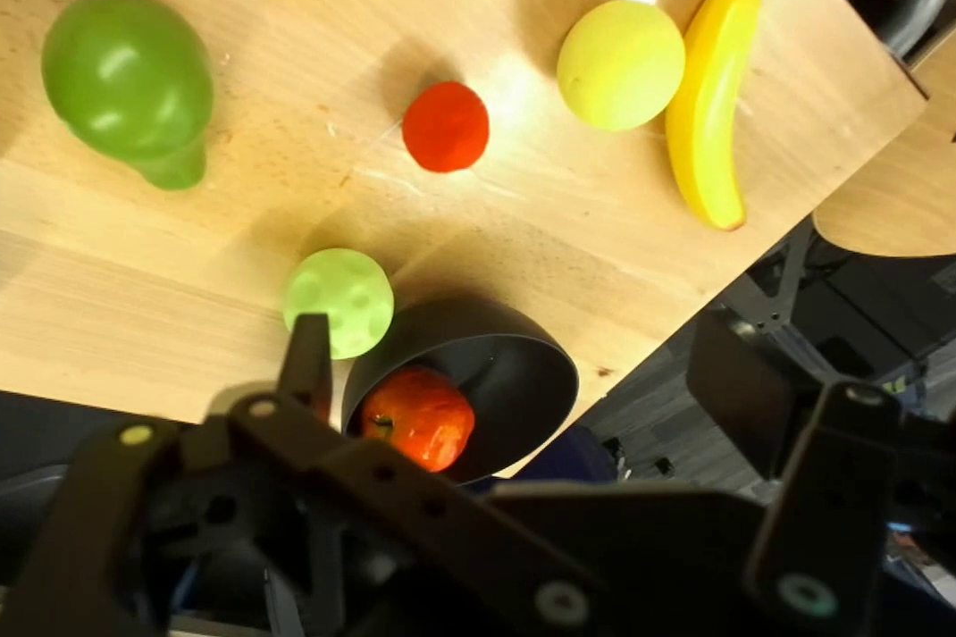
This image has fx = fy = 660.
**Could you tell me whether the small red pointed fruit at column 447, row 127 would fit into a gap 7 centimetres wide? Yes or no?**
yes

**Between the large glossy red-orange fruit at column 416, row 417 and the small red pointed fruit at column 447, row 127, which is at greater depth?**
The large glossy red-orange fruit is more distant.

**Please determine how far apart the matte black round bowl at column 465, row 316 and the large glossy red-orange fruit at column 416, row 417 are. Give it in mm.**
Just about 83 millimetres.

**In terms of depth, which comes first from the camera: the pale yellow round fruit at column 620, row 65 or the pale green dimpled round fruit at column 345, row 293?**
The closer one is the pale yellow round fruit.

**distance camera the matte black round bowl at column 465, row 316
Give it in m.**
0.413 metres from the camera.

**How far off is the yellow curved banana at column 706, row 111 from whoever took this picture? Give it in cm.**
I'd estimate 35.9 centimetres.

